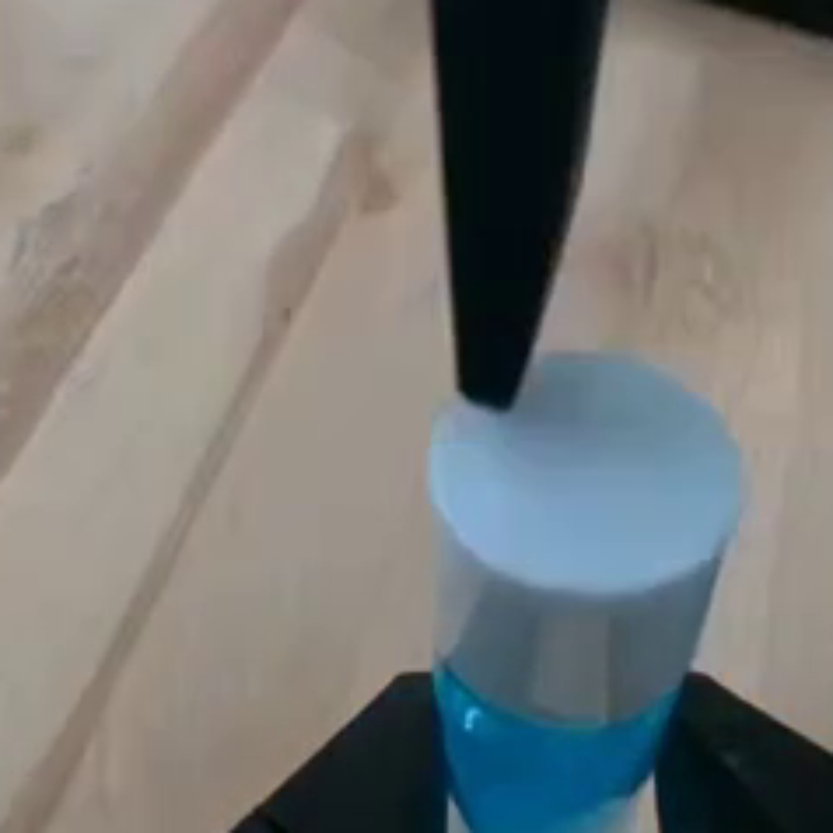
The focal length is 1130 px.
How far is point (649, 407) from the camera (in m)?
0.081
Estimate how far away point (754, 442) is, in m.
0.308
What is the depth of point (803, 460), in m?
0.307
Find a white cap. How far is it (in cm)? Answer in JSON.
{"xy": [582, 481], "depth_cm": 7.7}
